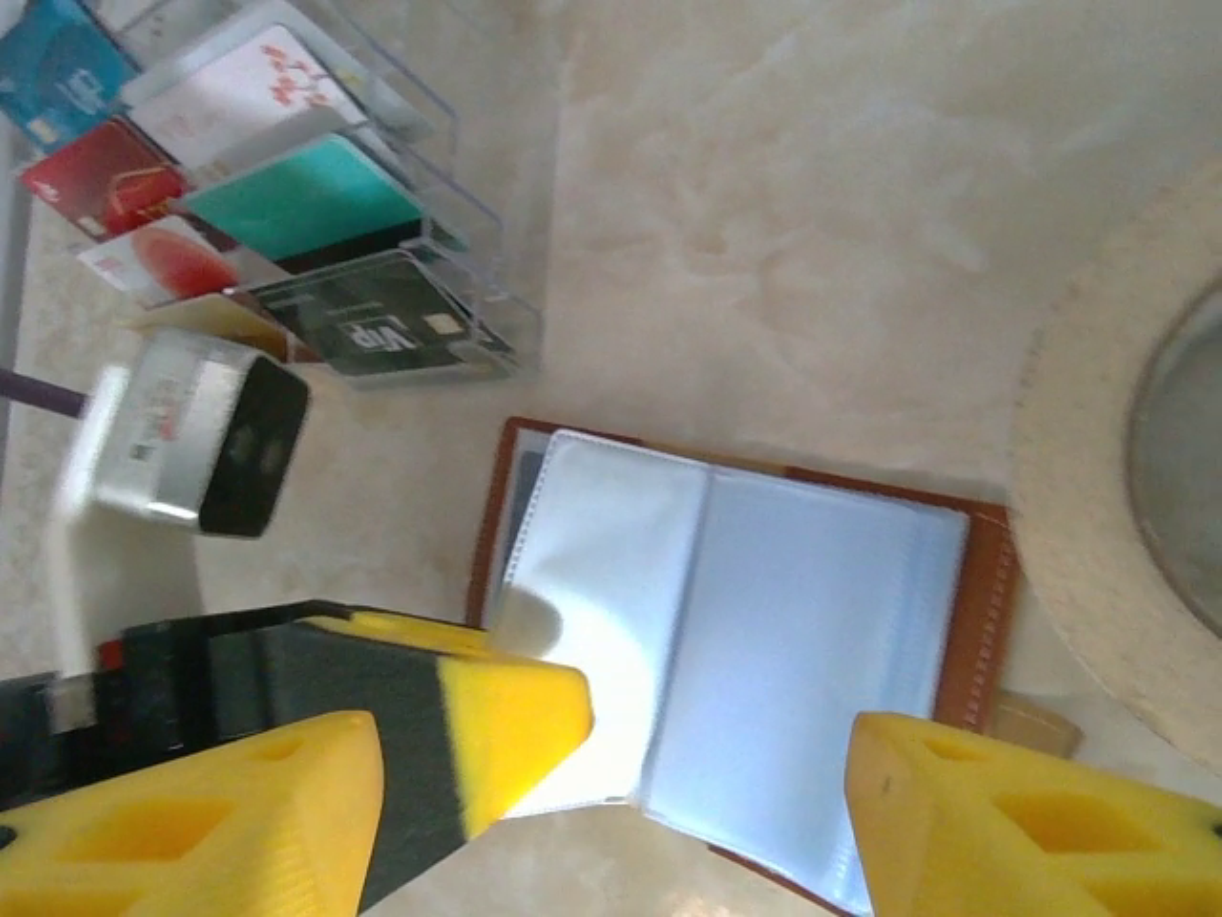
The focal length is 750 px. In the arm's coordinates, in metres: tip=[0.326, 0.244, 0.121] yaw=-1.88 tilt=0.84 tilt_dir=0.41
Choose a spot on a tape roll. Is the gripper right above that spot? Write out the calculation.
Tape roll: at (1117, 612)
Spot straight below the gripper: (864, 668)
Gap right in the picture ≈ 0.051 m
Gap up in the picture ≈ 0.014 m
Picture right, in the arm's axes = (cos(yaw), sin(yaw)) = (cos(-1.88), sin(-1.88)) = (-0.304, -0.953)
Picture up, in the arm's axes = (-sin(yaw), cos(yaw)) = (0.953, -0.304)
Move = gap right * picture right + gap up * picture up = 0.051 * (-0.304, -0.953) + 0.014 * (0.953, -0.304) = (-0.002, -0.053) m
Target = tip + move = (0.326, 0.244) + (-0.002, -0.053) = (0.324, 0.191) m
Length of the move = sqrt((-0.002)^2 + (-0.053)^2) = 0.053 m
Lined up (within 0.02 m)? 0.053 >= 0.02, so no
